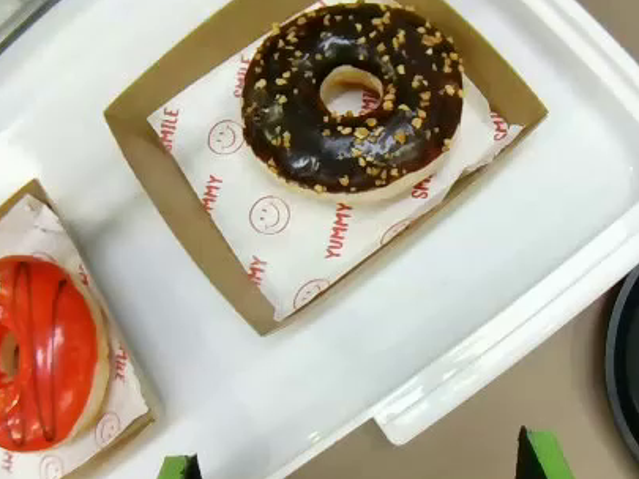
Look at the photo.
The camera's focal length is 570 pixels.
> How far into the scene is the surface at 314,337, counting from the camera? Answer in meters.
0.237 m
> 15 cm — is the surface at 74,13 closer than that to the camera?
No
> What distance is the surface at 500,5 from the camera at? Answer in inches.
9.6 in
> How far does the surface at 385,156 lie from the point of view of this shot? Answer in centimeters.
21.3 cm
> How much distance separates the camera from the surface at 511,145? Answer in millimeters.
218 mm
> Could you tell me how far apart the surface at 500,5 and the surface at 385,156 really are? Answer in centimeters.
10.3 cm
